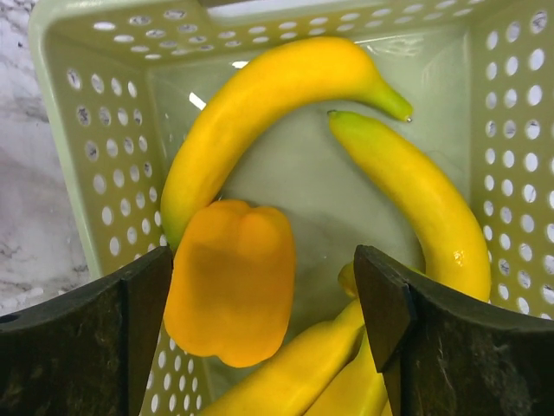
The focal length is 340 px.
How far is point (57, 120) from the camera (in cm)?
13.2
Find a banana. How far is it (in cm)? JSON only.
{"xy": [300, 73], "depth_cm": 16.9}
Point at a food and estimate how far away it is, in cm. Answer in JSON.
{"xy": [231, 289], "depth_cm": 16.9}
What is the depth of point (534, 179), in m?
0.157
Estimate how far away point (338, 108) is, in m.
0.202
